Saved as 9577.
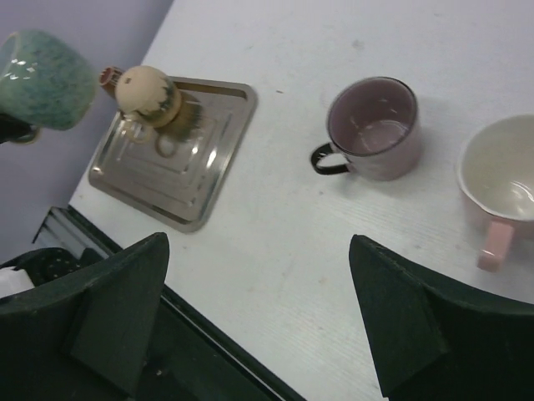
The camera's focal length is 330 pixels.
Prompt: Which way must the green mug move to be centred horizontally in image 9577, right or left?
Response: Right

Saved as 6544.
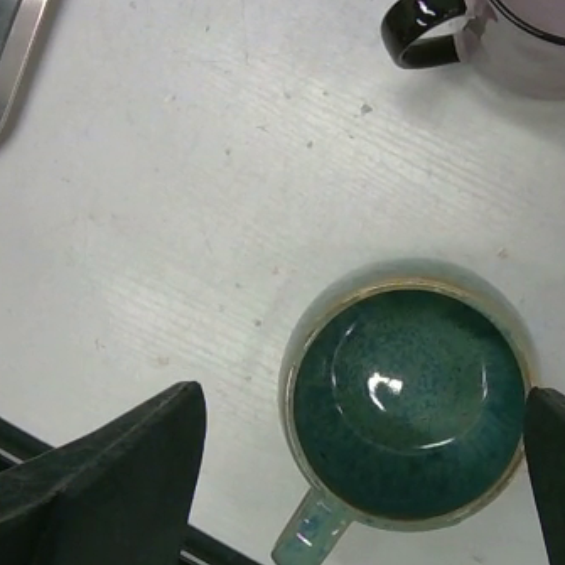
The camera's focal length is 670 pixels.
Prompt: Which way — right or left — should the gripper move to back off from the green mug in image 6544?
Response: Left

